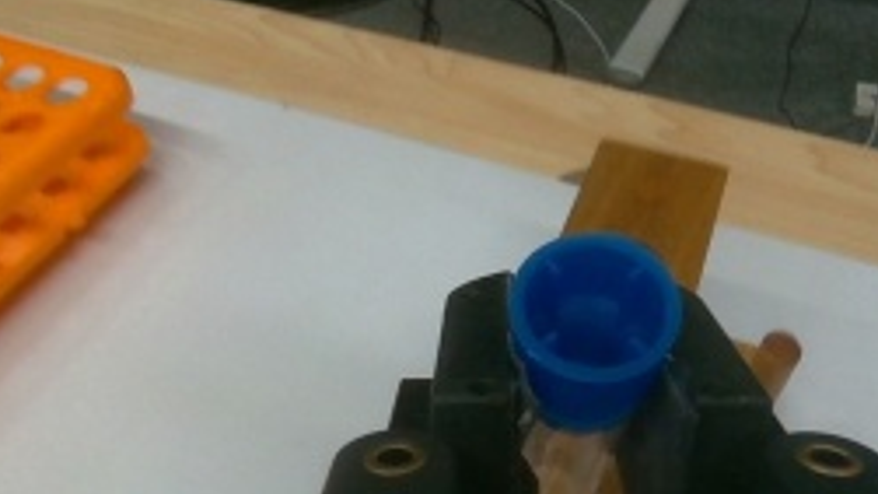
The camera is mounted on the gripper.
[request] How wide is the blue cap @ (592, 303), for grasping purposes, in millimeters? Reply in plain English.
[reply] The real-world width of the blue cap @ (592, 303) is close to 18 mm.
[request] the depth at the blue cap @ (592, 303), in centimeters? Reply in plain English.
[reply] The blue cap @ (592, 303) is at a depth of 8.7 cm.
